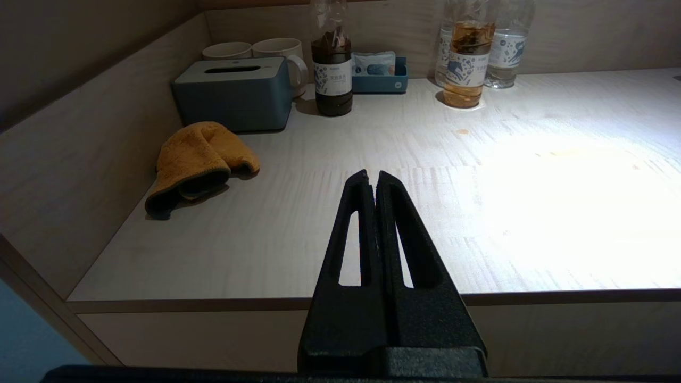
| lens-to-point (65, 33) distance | 34.7 centimetres. |
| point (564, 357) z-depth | 37.2 centimetres. |
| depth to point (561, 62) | 68.9 centimetres. |
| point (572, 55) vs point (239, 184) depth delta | 22.6 centimetres. |
